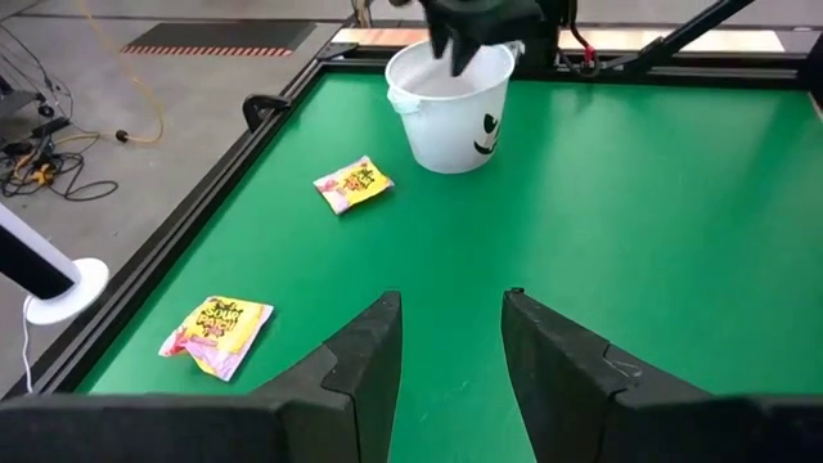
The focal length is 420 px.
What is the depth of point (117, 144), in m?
2.304
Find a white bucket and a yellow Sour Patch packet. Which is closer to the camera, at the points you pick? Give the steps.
White bucket: at (446, 107), depth ≈ 44.0 cm
Yellow Sour Patch packet: at (358, 181), depth ≈ 51.7 cm
Compare the depths: 44.0 < 51.7
Answer: white bucket
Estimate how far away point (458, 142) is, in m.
0.480
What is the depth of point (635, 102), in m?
0.574
